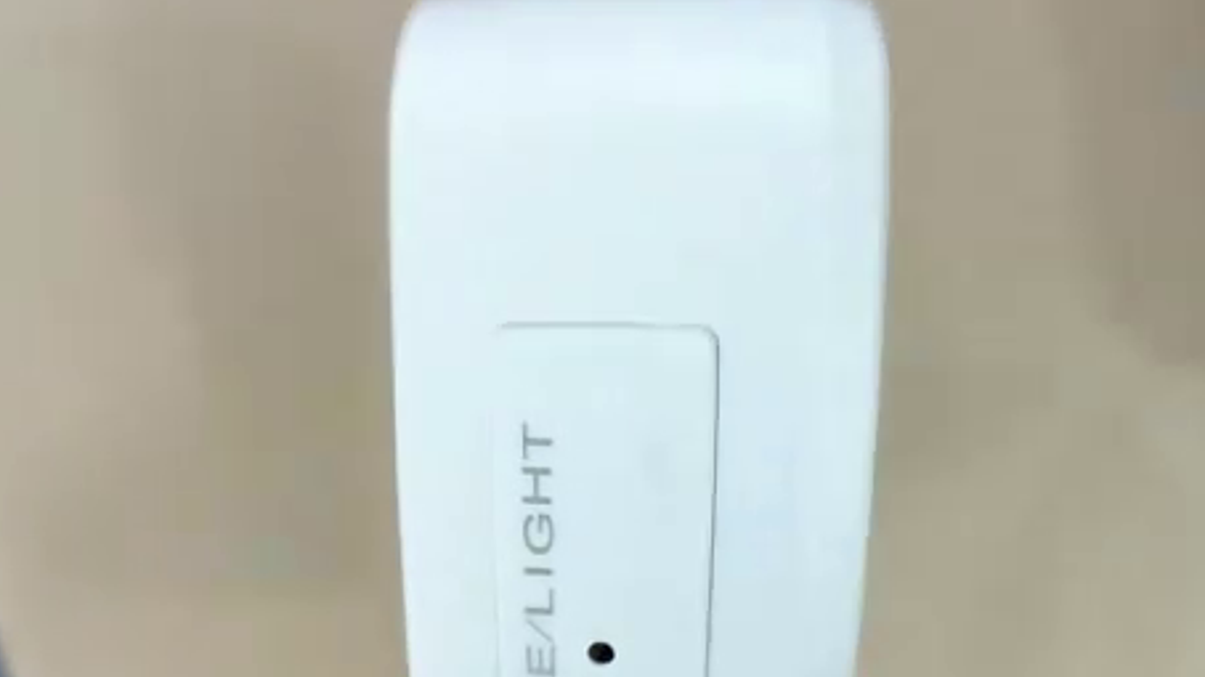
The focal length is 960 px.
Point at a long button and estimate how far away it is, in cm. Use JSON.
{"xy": [609, 611], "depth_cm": 9.4}
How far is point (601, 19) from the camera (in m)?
0.083
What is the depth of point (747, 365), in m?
0.087
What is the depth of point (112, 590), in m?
0.236
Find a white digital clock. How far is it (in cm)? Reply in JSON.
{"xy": [638, 160], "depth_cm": 8.3}
